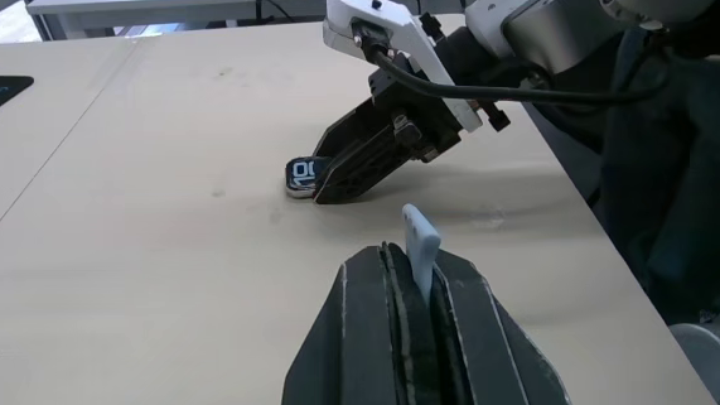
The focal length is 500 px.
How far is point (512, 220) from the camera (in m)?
0.302
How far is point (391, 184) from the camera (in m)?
0.334
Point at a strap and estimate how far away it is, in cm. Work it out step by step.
Position in the image: (418, 242)
Opposite edges: (420, 212), (427, 304)
Apparent span = sqrt((427 - 420)^2 + (304 - 212)^2) = 92 px
True span: about 1.4 cm
Distance = focal length * true span / apparent span = 500 * 1.4 / 92 = 7.6 cm
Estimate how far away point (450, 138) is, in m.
0.292
